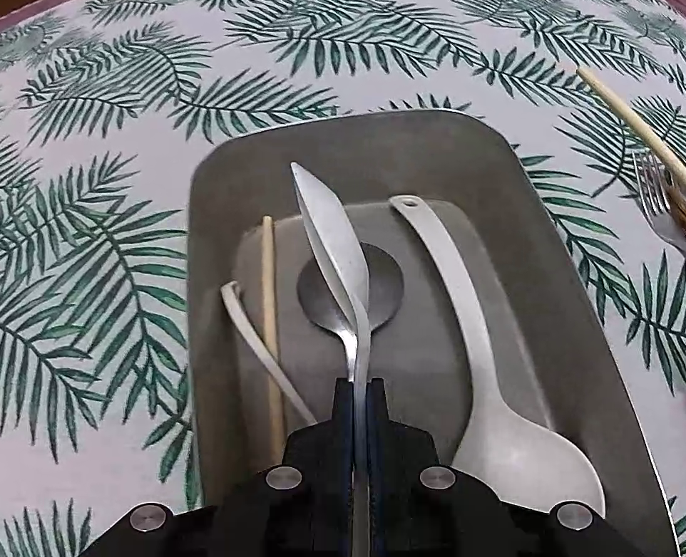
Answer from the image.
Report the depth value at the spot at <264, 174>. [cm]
17.9 centimetres
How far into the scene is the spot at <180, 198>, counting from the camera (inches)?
8.7 inches
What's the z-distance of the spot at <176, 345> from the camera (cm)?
17.8 centimetres
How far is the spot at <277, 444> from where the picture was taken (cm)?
15.2 centimetres
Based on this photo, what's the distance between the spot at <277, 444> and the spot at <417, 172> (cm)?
13.1 centimetres
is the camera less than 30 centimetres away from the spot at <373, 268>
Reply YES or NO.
YES
